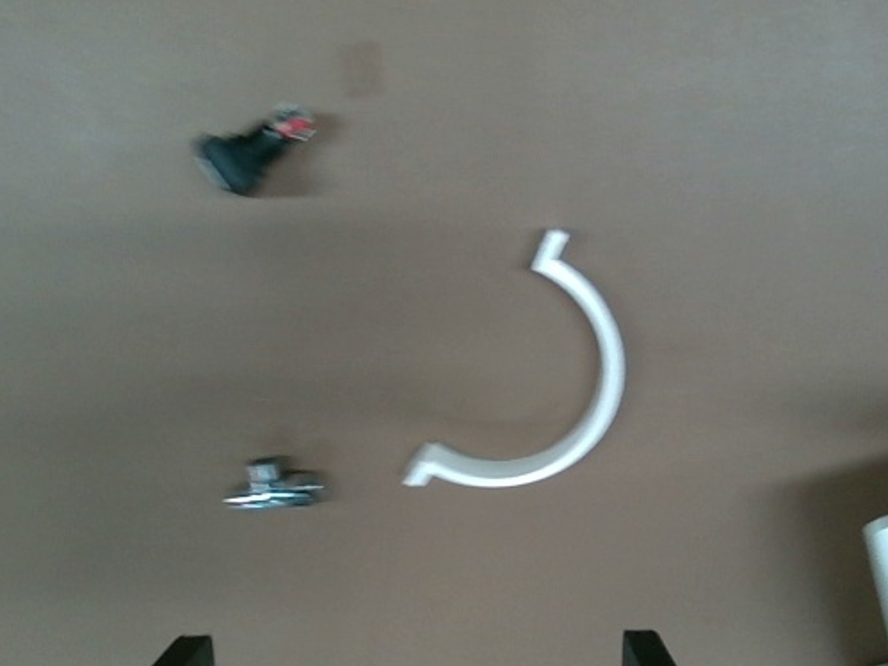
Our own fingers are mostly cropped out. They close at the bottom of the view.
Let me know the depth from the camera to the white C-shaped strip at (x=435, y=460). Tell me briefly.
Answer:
I'd estimate 47.0 cm.
